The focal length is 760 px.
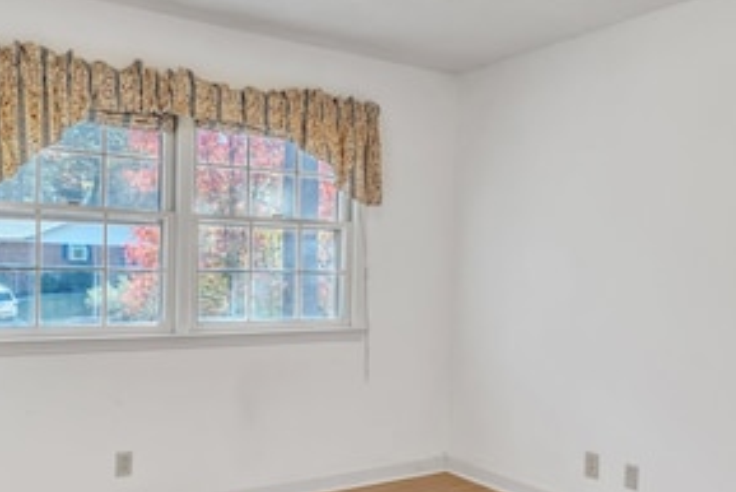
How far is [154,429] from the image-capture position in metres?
3.79

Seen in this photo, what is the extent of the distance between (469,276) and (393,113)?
1.10 meters

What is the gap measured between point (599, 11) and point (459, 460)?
2717mm

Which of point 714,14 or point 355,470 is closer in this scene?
point 714,14

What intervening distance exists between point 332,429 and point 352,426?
0.46ft

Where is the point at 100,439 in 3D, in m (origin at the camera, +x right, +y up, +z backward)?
(-1.28, -0.93, -3.65)

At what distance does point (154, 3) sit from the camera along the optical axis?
3.71m

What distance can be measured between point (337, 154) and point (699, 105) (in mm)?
1898

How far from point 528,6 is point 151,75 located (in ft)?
5.97

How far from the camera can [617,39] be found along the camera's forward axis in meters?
3.80

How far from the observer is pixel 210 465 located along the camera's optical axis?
3.94m

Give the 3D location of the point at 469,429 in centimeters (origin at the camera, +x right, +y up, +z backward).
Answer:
(64, -114, -463)

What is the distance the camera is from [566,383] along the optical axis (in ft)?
13.1

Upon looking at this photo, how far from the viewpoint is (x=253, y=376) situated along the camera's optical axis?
4.10 metres

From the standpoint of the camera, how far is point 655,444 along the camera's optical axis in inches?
138

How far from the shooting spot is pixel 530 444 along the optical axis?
164 inches

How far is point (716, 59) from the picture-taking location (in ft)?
10.9

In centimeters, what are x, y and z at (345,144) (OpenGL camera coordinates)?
(-12, 57, -434)

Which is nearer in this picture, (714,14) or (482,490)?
(714,14)

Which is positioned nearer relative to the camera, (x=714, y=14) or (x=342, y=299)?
(x=714, y=14)

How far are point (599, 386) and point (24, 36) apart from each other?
10.5 feet
